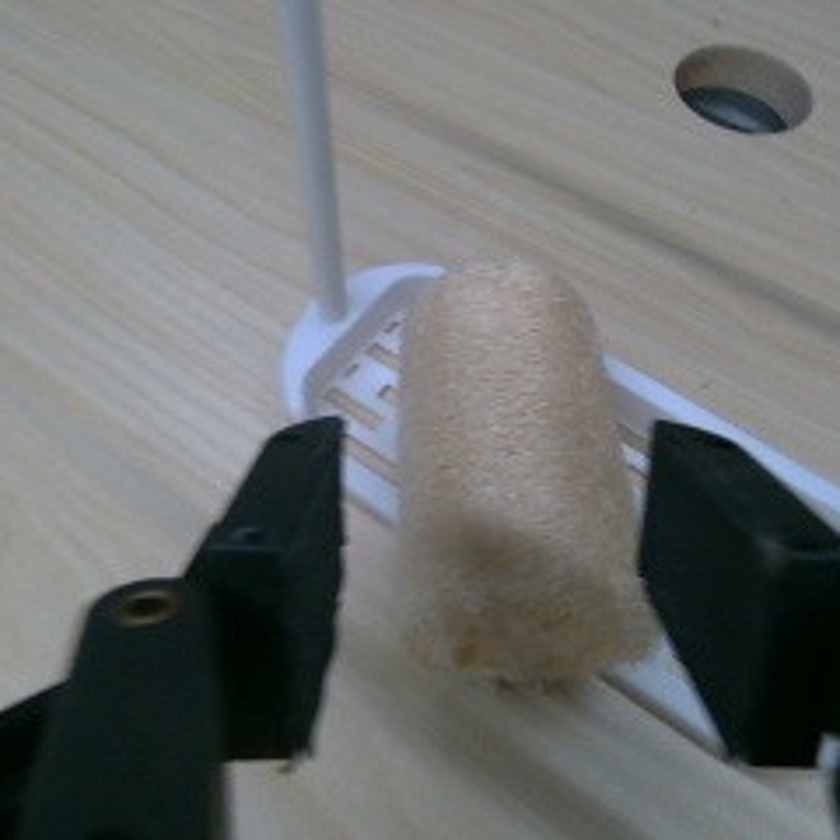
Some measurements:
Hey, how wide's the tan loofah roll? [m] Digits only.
0.043
